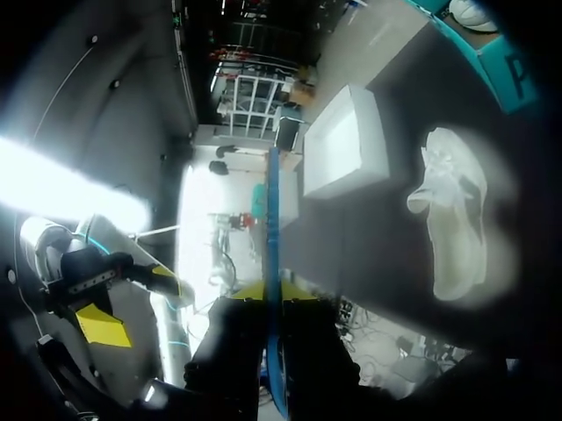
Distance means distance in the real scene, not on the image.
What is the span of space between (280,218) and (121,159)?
9.997 feet

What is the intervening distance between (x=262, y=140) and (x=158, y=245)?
3893mm

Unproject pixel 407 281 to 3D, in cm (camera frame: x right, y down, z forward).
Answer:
(29.6, 15.8, 31.8)

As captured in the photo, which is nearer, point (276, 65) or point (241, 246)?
point (276, 65)

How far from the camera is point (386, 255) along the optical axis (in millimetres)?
399

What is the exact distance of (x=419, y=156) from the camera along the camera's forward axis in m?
0.30

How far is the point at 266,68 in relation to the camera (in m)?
2.53

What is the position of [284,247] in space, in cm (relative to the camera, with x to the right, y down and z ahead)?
(6.8, 25.9, 131.0)

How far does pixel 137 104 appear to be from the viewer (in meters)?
2.14

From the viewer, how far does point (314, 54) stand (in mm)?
2554

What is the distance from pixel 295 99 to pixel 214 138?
268.8cm

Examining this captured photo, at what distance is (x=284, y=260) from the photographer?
1.30m

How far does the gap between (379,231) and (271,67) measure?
3414 mm

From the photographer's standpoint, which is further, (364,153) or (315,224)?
(315,224)

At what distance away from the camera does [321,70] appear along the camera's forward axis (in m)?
2.40

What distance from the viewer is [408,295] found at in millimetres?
303

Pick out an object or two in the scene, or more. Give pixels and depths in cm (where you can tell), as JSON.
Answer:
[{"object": "shoe", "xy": [452, 219]}, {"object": "white box", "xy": [338, 145], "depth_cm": 62.6}, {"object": "insole", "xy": [271, 228]}]

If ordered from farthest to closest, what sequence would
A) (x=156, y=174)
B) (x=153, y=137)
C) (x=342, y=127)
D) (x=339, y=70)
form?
1. (x=156, y=174)
2. (x=153, y=137)
3. (x=339, y=70)
4. (x=342, y=127)
